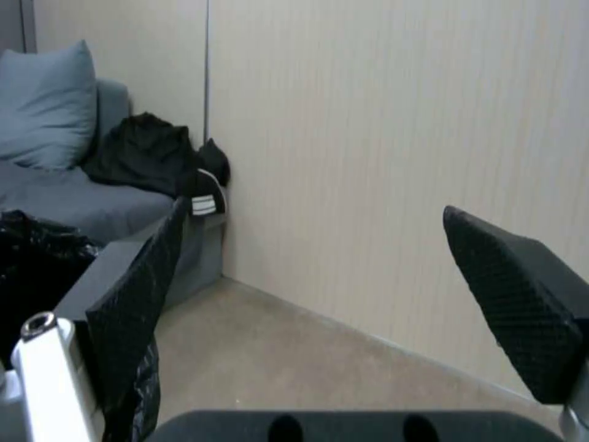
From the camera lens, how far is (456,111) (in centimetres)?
76.4

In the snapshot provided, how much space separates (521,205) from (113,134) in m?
1.36

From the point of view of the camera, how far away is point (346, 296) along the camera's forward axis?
96.9 centimetres

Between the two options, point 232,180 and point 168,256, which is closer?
point 168,256

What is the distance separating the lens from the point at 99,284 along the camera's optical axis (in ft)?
0.28

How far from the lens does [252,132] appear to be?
1058 millimetres

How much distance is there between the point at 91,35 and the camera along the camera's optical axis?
139.9 centimetres

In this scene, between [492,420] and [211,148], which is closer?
[492,420]

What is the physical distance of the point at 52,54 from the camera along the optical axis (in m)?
1.13

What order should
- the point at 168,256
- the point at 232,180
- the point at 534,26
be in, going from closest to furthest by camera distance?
the point at 168,256
the point at 534,26
the point at 232,180

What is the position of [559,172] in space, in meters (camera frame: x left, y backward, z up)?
(-0.607, -0.683, 0.086)

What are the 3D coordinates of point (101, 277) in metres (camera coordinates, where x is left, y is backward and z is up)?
(0.057, -0.087, -0.012)

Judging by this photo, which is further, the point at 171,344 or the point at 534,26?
the point at 171,344

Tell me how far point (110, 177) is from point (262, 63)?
1.851 feet

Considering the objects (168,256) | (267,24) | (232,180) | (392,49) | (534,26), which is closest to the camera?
(168,256)

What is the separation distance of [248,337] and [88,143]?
2.924ft

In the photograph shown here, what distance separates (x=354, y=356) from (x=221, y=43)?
903 mm

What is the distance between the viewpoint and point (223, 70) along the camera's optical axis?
3.540 feet

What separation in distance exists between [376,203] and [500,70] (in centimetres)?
38.7

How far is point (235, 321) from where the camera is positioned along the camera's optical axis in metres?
0.95

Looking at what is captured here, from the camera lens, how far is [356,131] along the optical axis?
89.0 cm

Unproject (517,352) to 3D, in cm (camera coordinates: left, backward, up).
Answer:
(-6.5, -8.7, -2.9)

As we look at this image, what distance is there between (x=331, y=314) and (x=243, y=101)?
628mm
